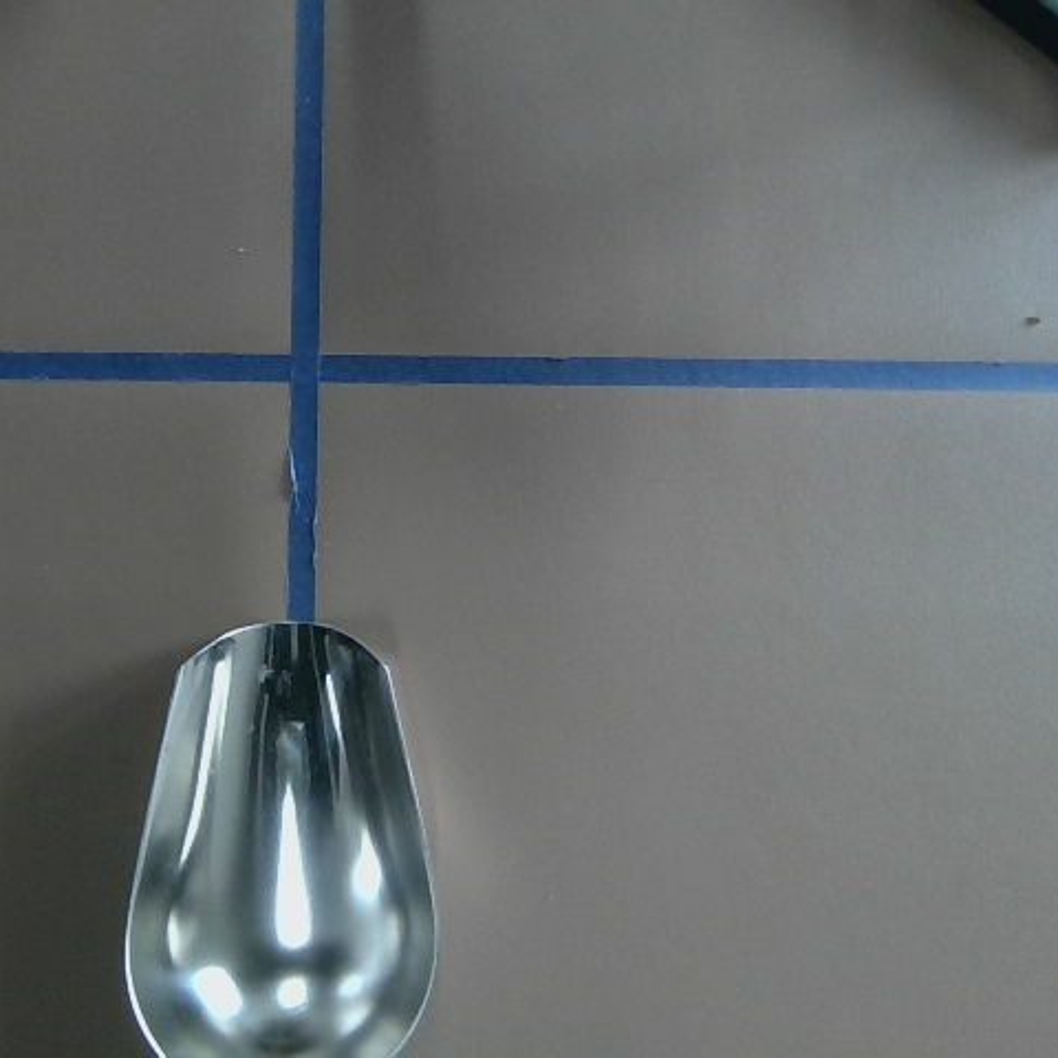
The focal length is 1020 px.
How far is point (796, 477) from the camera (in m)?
0.362
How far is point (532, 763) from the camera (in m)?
0.360
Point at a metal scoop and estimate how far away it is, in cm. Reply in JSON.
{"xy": [278, 935], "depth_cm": 33.3}
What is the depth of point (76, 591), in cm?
35.8
